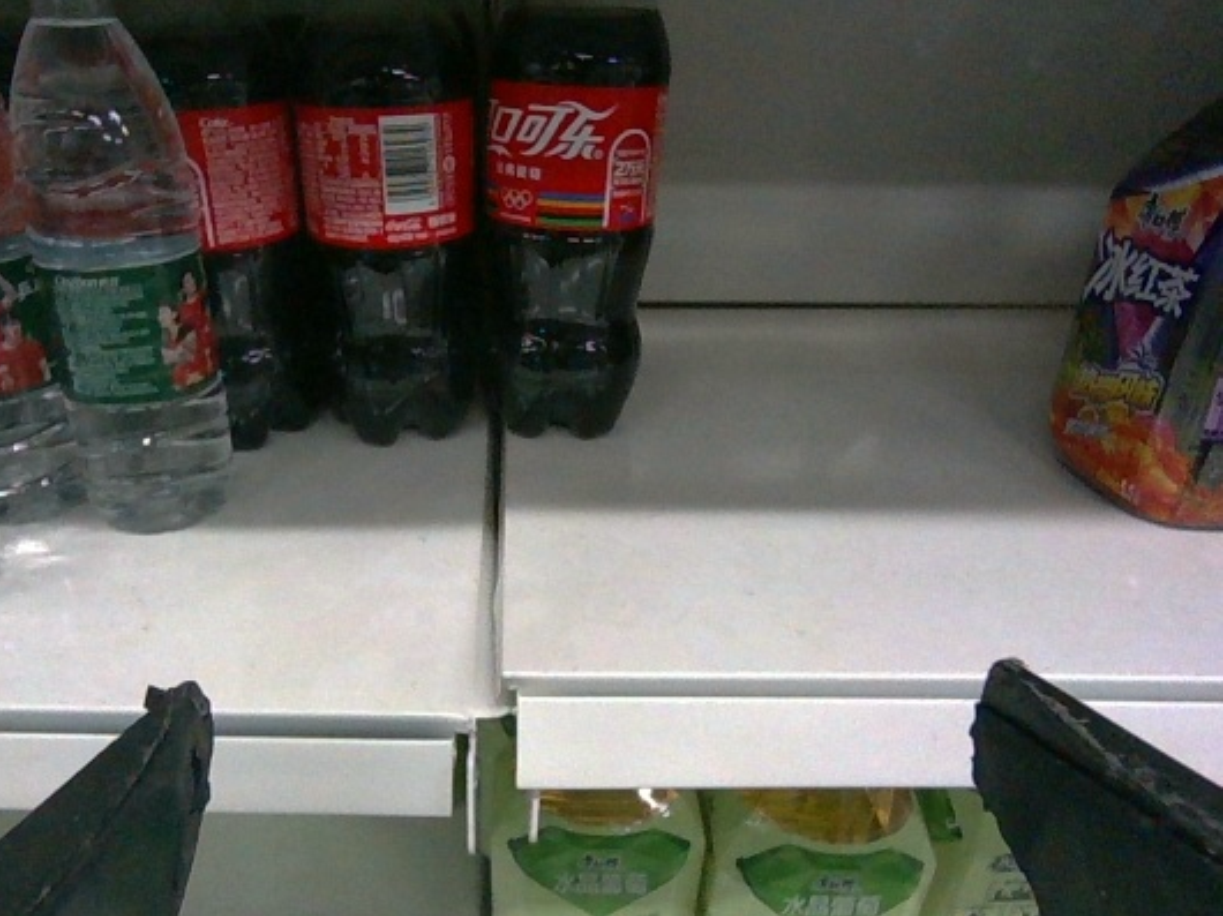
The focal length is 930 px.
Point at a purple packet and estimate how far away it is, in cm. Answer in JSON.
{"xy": [1143, 338], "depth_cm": 36.2}
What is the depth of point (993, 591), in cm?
34.2
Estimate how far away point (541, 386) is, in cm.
42.8
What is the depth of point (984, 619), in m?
0.326
